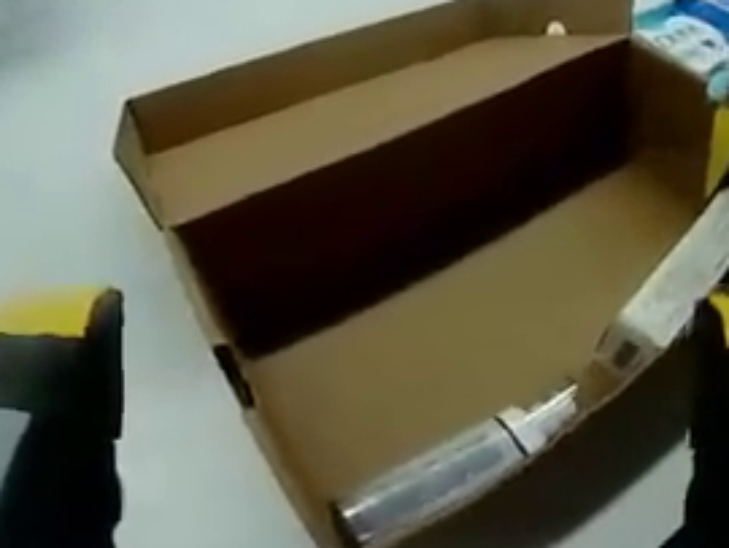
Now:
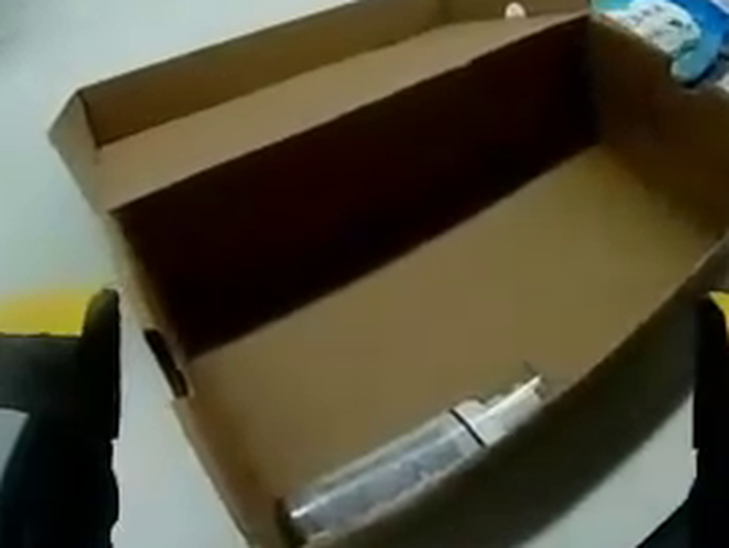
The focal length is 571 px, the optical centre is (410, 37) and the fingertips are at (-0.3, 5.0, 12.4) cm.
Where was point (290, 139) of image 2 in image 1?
[348, 158]
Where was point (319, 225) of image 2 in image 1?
[370, 238]
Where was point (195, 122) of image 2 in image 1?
[244, 134]
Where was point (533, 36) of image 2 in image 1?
[577, 58]
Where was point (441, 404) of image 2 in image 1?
[486, 411]
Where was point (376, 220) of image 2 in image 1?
[423, 232]
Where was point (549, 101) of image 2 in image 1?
[589, 119]
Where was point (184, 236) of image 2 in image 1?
[241, 249]
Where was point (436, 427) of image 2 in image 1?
[480, 433]
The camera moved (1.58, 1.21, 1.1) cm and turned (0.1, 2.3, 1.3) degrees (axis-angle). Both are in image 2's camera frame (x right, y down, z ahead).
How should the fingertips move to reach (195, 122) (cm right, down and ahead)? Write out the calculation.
Match in image 1: (244, 134)
Lens distortion: too large to triangulate
Depth: about 32.9 cm
Right of the camera: about -13.1 cm
Down from the camera: about 5.2 cm
Offset = (right, down, depth) - fingertips = (-13.1, 5.2, 32.9) - (-0.3, 5.0, 12.4) = (-12.8, 0.2, 20.5) cm
If I closed now, would that point be between the fingertips? no
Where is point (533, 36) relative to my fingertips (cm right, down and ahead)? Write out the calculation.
Match in image 1: (577, 58)
Lens distortion: too large to triangulate
Depth: about 31.8 cm
Right of the camera: about 7.0 cm
Down from the camera: about -0.1 cm
Offset = (right, down, depth) - fingertips = (7.0, -0.1, 31.8) - (-0.3, 5.0, 12.4) = (7.3, -5.1, 19.4) cm
If I closed now, would that point be between the fingertips? no
